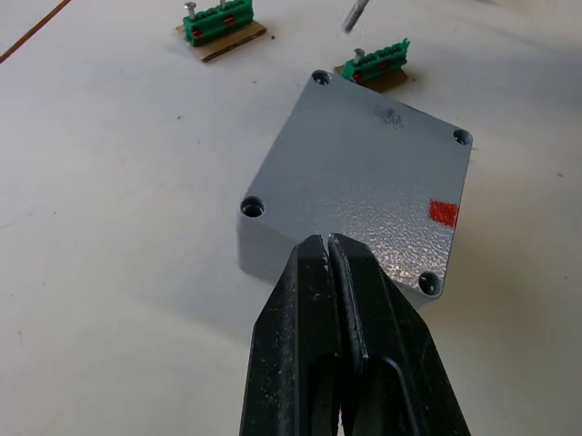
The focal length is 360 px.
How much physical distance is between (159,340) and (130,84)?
0.453ft

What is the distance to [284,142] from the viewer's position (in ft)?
0.434

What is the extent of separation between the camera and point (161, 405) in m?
0.136

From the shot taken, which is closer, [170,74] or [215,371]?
[215,371]

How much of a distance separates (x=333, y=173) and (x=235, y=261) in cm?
6.4

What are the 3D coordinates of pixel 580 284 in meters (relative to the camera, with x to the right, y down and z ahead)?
(0.154, 0.036, 0.187)

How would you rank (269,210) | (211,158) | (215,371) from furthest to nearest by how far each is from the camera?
(211,158) → (215,371) → (269,210)

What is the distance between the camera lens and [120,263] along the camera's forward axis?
155mm

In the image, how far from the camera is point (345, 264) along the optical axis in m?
0.075

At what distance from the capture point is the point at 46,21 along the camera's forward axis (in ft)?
0.677

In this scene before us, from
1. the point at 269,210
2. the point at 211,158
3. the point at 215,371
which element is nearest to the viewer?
the point at 269,210

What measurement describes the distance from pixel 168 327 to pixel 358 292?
0.107m

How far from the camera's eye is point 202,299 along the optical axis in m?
0.154

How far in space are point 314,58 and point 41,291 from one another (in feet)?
0.641

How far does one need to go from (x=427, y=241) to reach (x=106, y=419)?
135mm

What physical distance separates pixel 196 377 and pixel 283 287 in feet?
0.303

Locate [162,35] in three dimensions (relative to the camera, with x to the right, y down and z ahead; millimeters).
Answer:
(-78, -110, 216)

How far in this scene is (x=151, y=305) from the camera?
5.91 inches

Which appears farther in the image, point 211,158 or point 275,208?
point 211,158

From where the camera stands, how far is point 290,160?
129 millimetres

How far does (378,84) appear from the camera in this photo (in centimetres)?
22.4

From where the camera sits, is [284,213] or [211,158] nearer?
[284,213]

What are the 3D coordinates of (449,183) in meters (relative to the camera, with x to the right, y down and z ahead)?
(0.060, -0.012, 0.135)
